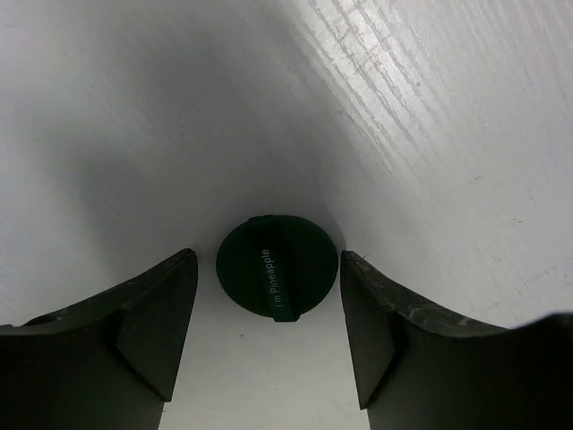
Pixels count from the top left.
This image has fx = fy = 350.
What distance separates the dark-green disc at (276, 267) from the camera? 0.144 meters
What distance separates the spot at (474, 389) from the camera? 0.052 meters
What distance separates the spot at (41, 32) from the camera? 0.111 meters
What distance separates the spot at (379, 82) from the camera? 0.121 meters
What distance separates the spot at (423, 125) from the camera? 0.128 meters
